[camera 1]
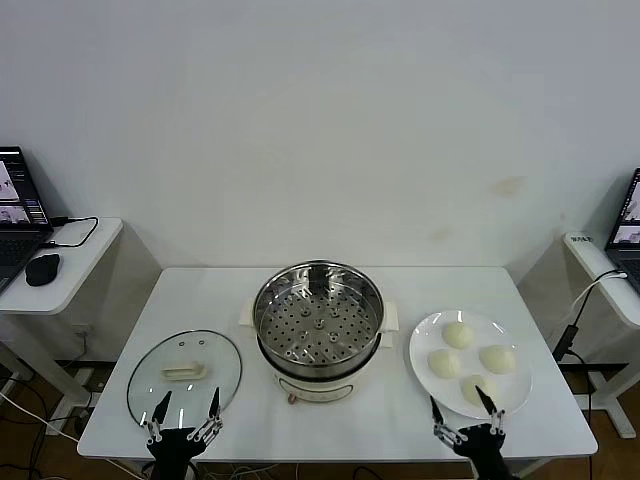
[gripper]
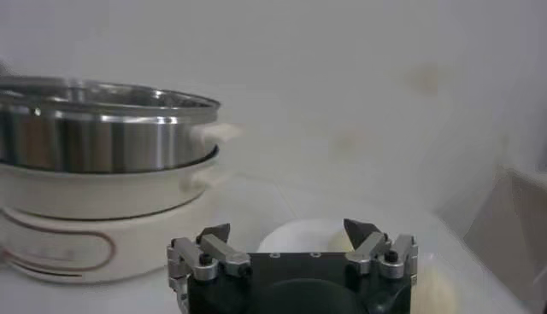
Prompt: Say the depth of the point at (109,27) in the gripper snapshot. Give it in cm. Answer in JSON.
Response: {"result_cm": 71.7}

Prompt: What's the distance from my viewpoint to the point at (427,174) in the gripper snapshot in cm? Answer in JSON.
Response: {"result_cm": 68.9}

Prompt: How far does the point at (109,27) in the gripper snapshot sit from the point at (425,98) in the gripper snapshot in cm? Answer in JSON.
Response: {"result_cm": 80.5}

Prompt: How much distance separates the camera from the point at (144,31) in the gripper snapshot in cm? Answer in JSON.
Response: {"result_cm": 70.9}

